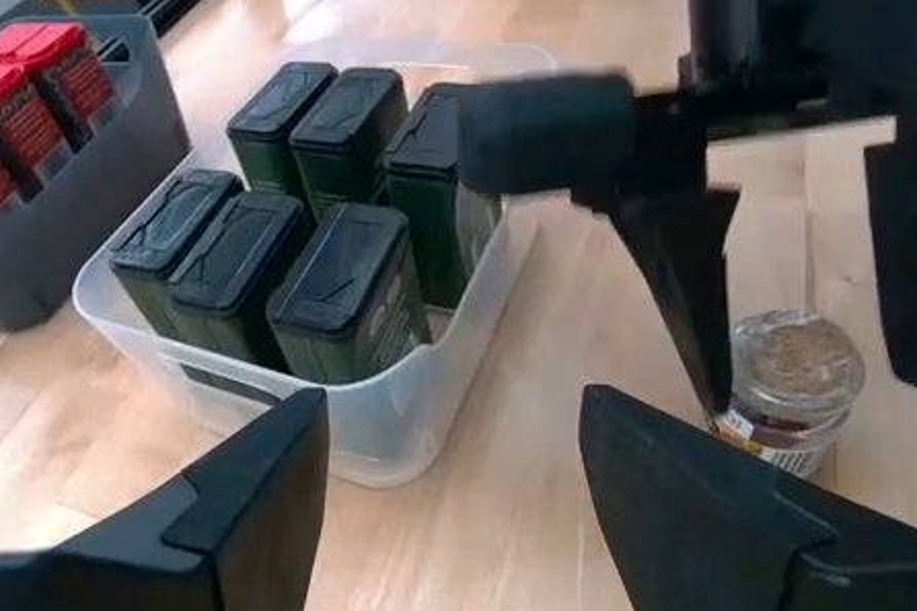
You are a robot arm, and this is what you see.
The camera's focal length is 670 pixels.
Prompt: What's the along-axis gap between the gripper tips and the jar located at 796,358? A rough figure will do. Reply in plain English.
Response: Something like 9 cm.

Prompt: What's the along-axis gap between the gripper tips and the lid located at 321,301? A rough figure will do. Reply in plain English.
Response: Something like 10 cm.

Prompt: What is the lateral distance, with direction, from the gripper tips to the lid located at 321,301? A rough figure will do. Reply in plain English.
Response: Best guess: 3 cm to the left.

